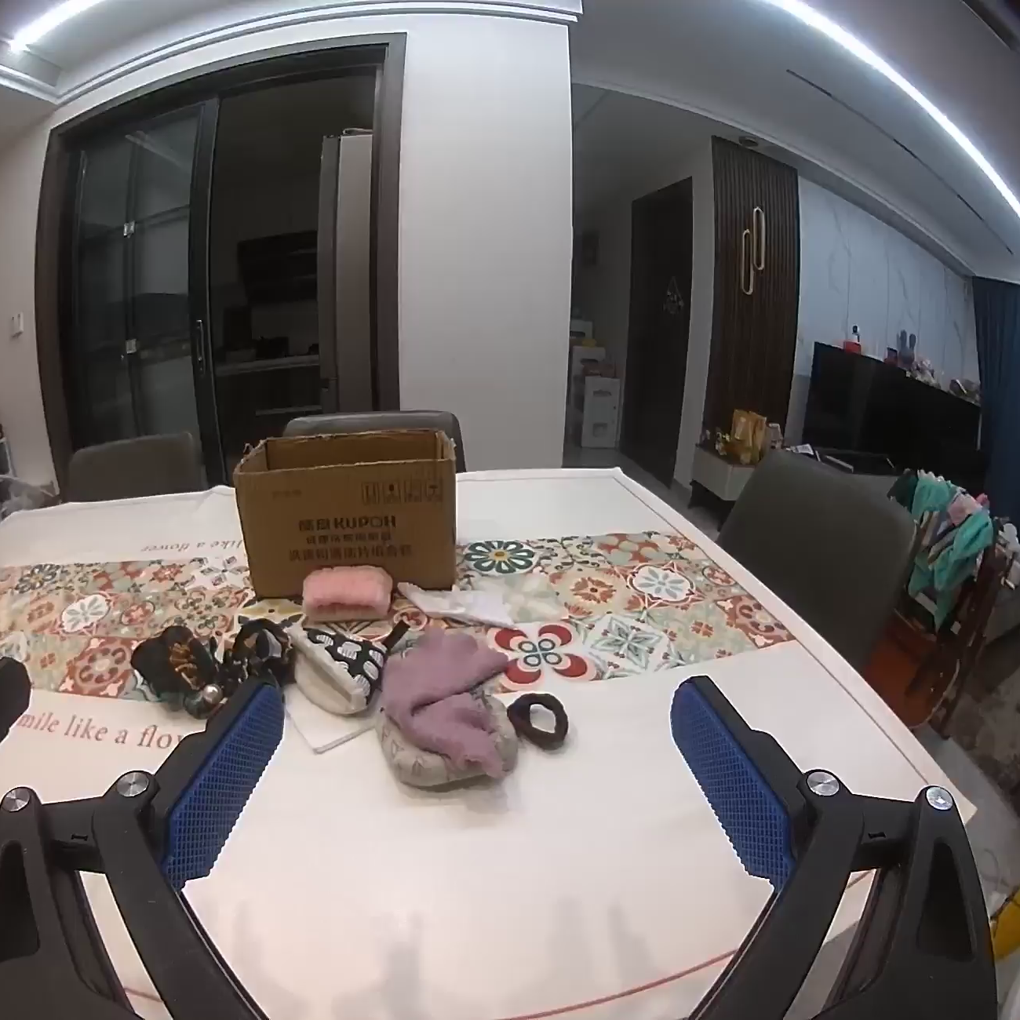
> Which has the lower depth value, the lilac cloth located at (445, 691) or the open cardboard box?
the lilac cloth
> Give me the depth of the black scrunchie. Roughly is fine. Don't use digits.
three hundred sixty-eight millimetres
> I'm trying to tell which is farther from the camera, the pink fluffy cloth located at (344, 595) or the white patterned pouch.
the pink fluffy cloth
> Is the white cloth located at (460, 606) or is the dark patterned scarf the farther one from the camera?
the white cloth
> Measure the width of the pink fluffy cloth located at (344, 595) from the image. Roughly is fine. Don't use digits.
fifty-seven millimetres
